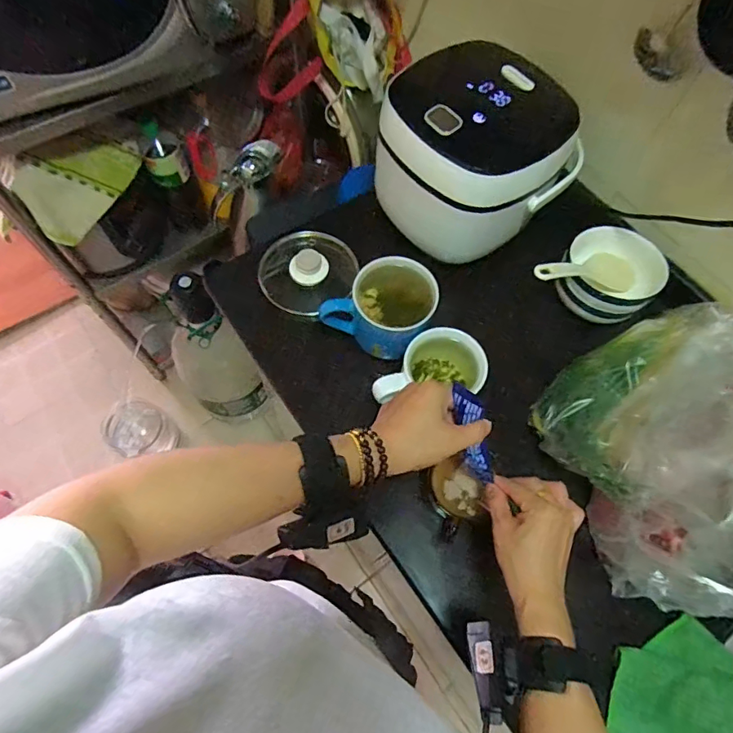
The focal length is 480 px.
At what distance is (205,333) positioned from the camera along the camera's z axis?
99.5cm

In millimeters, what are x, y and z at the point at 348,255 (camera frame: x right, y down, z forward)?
(-25, -158, 692)

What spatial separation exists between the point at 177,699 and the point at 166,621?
35 millimetres

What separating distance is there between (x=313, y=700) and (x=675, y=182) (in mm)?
707

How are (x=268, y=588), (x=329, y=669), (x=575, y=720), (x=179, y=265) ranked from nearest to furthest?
1. (x=329, y=669)
2. (x=268, y=588)
3. (x=575, y=720)
4. (x=179, y=265)

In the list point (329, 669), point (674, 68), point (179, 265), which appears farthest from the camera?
point (179, 265)

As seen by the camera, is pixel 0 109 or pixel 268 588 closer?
pixel 268 588

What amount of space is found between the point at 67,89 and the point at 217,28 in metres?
0.240

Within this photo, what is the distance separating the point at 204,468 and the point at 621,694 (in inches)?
19.15

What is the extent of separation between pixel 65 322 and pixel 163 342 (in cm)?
37.3

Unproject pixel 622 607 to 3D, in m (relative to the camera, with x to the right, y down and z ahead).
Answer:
(0.276, 0.260, 0.521)

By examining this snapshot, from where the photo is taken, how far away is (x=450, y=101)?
1.856ft

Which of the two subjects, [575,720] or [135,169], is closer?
[575,720]

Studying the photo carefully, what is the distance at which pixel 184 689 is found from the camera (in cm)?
18.3

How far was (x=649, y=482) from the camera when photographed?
460 millimetres

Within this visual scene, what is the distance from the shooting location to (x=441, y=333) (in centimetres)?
54.2

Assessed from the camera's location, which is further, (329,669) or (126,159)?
(126,159)

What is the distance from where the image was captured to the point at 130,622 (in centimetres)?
20.4

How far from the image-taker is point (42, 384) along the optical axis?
4.491 feet

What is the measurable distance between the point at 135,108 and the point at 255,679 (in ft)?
2.920

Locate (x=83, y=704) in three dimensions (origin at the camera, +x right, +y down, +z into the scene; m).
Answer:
(-0.099, 0.118, 0.170)

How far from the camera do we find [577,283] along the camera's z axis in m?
0.643

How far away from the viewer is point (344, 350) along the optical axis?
0.645 m
